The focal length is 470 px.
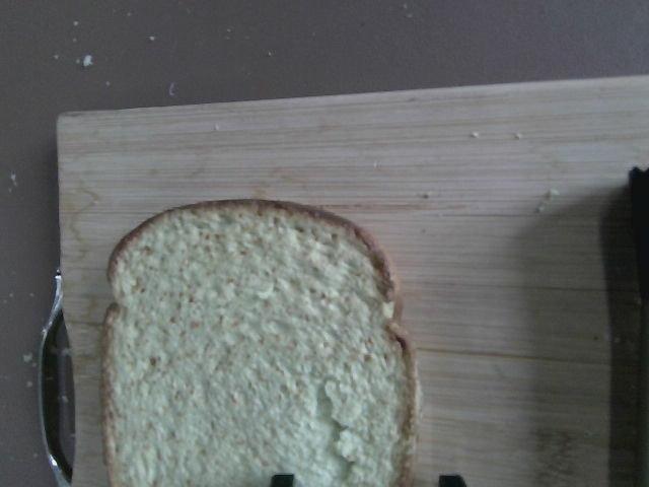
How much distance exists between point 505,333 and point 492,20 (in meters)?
0.108

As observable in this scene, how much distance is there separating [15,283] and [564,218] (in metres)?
0.234

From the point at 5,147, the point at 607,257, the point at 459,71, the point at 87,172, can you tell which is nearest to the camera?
the point at 607,257

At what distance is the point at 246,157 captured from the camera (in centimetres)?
17.1

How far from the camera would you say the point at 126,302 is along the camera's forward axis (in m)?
0.164

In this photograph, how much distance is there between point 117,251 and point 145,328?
2.9 cm

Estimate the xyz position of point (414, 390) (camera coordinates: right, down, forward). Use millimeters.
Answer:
(27, 45, 142)

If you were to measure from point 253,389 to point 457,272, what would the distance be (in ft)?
0.253

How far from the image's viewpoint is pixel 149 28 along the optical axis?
198mm

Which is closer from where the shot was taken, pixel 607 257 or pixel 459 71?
pixel 607 257

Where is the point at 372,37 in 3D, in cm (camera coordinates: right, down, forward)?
(1.7, -7.6, 17.5)

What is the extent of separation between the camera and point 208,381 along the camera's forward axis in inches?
6.20

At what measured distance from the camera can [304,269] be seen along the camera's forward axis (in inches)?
5.84

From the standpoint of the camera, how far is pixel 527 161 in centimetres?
14.7

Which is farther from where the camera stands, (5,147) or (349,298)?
(5,147)

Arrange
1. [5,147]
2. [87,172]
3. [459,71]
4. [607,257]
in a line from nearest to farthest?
[607,257], [459,71], [87,172], [5,147]

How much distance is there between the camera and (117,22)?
0.202 metres

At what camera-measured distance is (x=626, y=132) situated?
0.139m

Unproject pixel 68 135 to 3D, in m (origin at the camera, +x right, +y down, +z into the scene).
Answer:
(-0.104, -0.043, 0.190)

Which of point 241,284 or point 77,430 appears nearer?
point 241,284

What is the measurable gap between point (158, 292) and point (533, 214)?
0.413 feet

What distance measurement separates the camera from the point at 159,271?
16.1 centimetres

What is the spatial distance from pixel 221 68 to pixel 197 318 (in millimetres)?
101
